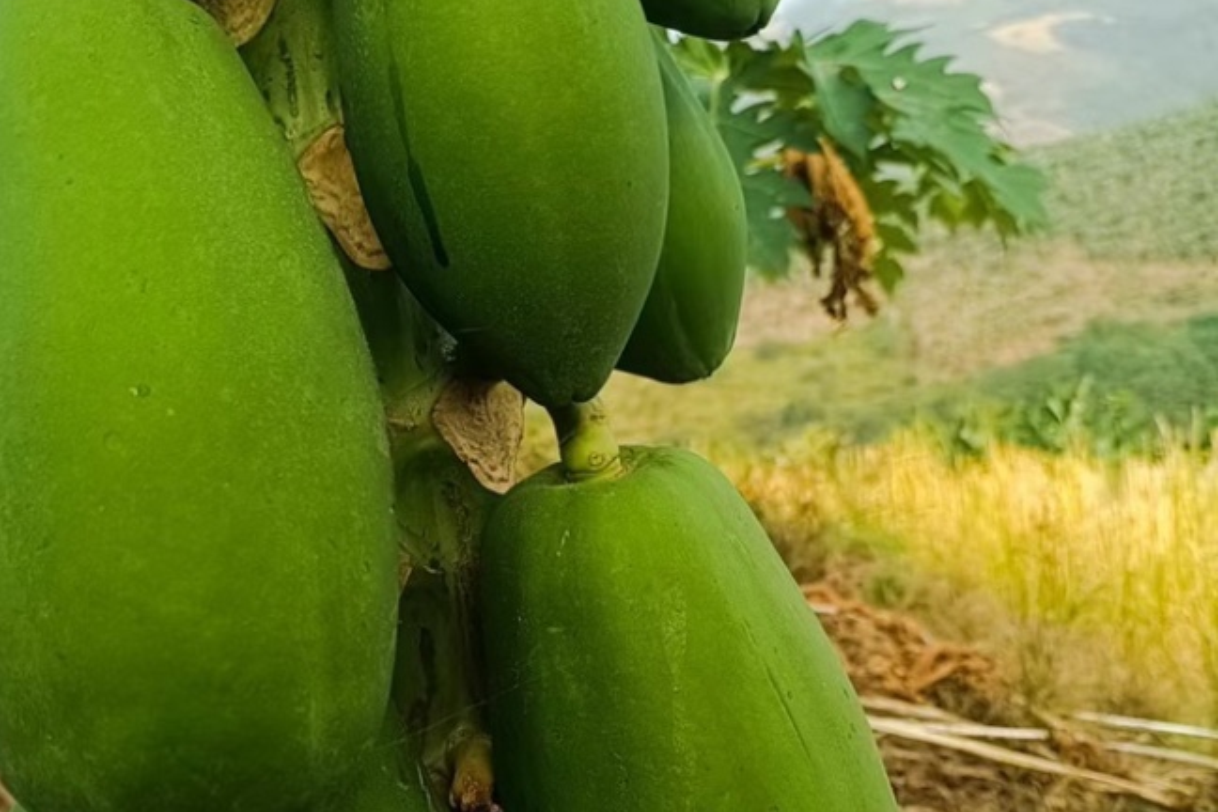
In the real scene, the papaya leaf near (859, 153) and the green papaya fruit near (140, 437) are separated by 105.2 cm, point to point.
